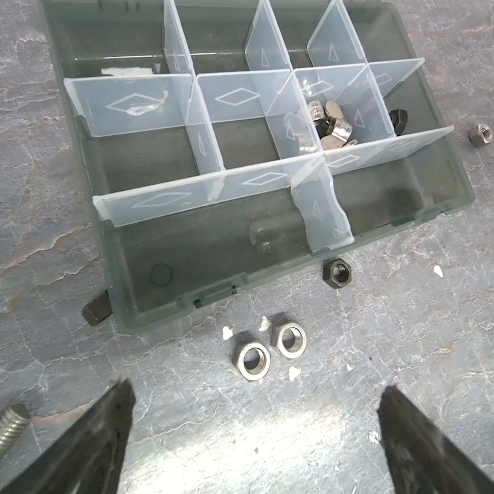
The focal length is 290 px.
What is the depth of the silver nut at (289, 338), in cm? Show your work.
Actual span ≈ 2.7 cm
Opposite edges: (276, 325), (303, 352)
Span in pixels = √((303 - 276)² + (352 - 325)²) = 38 px
Depth = focal length × actual span / span in pixels = 290 × 2.7 / 38 = 20.6 cm
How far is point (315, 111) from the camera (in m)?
0.256
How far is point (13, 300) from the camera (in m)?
0.173
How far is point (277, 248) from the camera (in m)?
0.234
